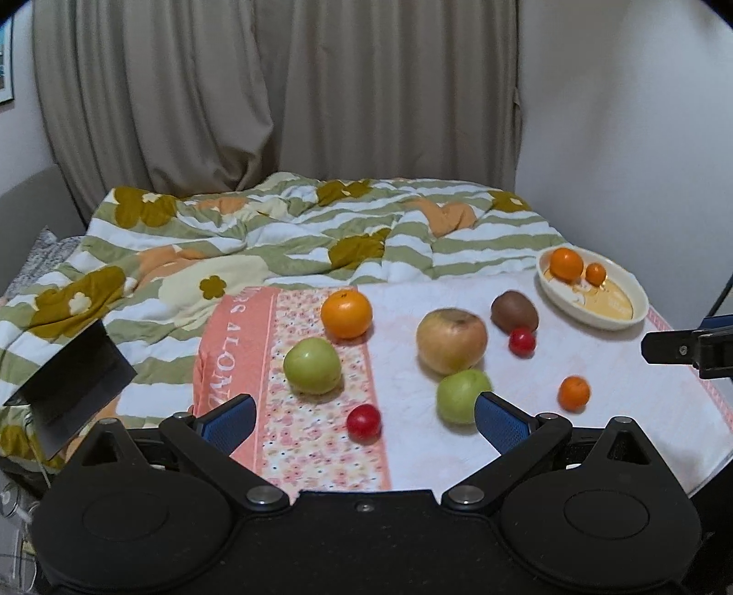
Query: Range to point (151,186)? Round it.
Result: About 1.20 meters from the camera.
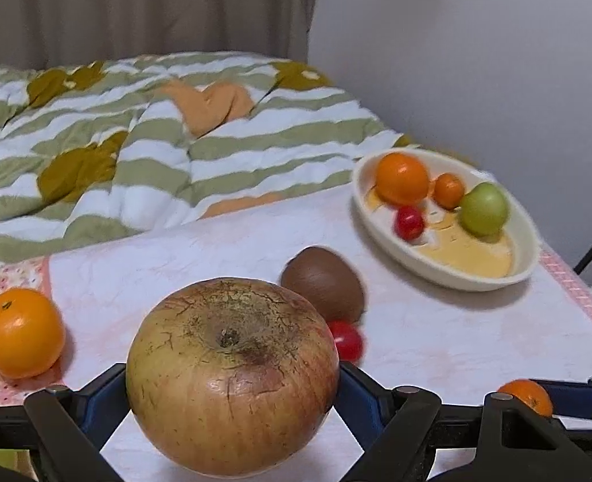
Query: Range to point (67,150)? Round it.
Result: About 0.74 meters from the camera.
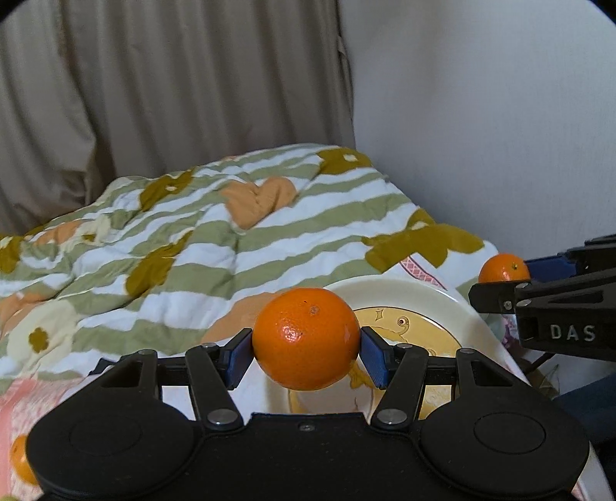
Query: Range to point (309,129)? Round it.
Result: About 1.28 meters from the camera.
